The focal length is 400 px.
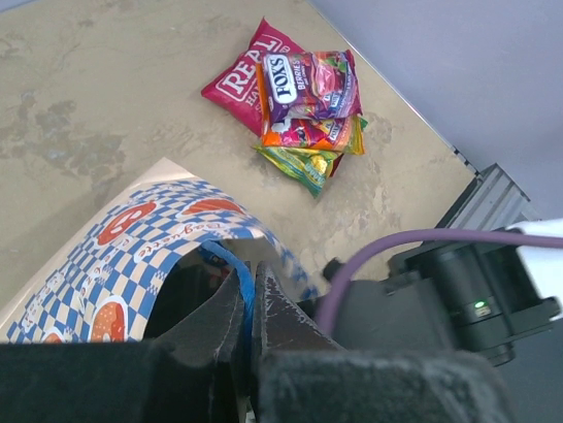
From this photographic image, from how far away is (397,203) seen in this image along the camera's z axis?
701mm

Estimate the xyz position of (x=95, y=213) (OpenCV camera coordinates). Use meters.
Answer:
(-0.248, 0.002, 0.530)

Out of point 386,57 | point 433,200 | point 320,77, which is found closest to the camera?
point 320,77

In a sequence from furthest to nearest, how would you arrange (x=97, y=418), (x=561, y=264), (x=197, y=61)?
(x=197, y=61) > (x=561, y=264) > (x=97, y=418)

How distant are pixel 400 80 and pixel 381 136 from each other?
16.3cm

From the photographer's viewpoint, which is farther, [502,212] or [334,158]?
[502,212]

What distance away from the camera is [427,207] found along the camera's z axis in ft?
2.360

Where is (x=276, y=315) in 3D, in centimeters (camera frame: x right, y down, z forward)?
(-0.1, 2.4, 9.3)

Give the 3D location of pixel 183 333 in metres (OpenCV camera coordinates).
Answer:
(-0.020, 0.025, 0.082)

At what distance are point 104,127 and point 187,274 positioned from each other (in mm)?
453

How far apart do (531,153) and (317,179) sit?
1.413 ft

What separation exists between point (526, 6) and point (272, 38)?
395 mm

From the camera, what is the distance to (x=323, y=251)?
2.037 ft

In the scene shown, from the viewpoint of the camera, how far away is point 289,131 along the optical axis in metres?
0.600

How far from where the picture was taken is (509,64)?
0.669 m

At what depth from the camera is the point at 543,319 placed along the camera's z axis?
243 millimetres

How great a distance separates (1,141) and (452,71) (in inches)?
29.48

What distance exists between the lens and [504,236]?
9.93 inches

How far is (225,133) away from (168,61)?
15.6 cm

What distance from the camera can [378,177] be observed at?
27.79 inches

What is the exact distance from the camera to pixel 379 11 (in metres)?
0.771

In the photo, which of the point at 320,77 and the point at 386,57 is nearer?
the point at 320,77
